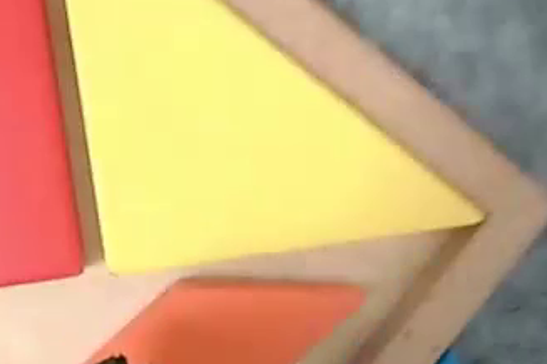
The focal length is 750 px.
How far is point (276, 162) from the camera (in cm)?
13.3
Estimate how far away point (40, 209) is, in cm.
13.1
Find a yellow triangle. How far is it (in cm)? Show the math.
Position in the image: (226, 156)
Endpoints: (104, 243), (266, 41)
Size in pixels = sqrt((266 - 104)**2 + (243 - 41)**2) = 259 px
Actual size ~ 4.5 cm
Distance from the camera = focal length * actual size / size in pixels = 750 * 4.5 / 259 = 13.0 cm
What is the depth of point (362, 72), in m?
0.132
